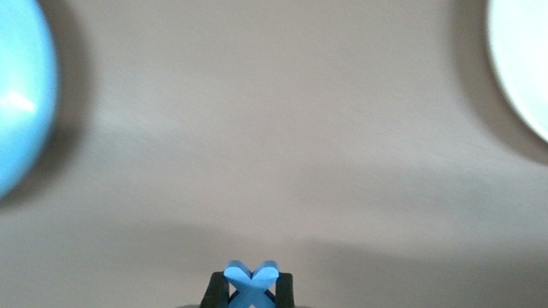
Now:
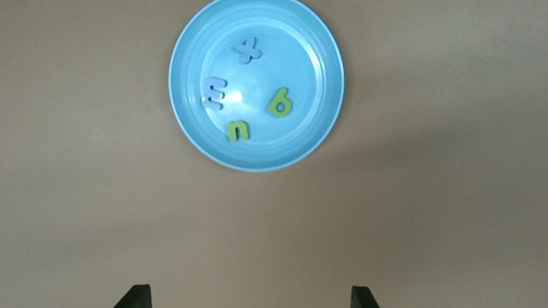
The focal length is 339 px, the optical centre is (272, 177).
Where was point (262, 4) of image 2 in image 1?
out of view
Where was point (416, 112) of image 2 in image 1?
[179, 211]
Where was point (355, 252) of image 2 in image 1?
out of view
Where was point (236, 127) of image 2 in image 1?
out of view
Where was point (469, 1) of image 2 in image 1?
[302, 69]
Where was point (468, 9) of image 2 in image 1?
[297, 80]
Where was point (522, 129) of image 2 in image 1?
[339, 298]
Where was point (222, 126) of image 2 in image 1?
out of view
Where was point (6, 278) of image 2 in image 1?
out of view
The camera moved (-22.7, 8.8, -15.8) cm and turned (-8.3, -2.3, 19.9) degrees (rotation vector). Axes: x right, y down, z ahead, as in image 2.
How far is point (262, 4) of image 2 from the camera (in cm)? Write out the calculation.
Same point in image 1: out of view, so can't triangulate
Estimated depth: about 37.1 cm
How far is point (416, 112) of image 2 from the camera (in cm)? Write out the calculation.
Same point in image 1: (179, 211)
Lens distortion: small
With the camera's turn undone = (179, 211) rotated by (8.3, 2.3, -19.9) degrees = (202, 189)
Parallax in x = 202 - 416 = -214 px
Pixels from centre = 202 - 272 = -70 px
Depth = (focal length * move right - pixels from centre * move ahead) / parallax = (339 * (-22.7) - (-70) * (-15.8)) / (-214) = (-7695.3 - 1106) / (-214) = -8801.3 / (-214) = 41.1 cm
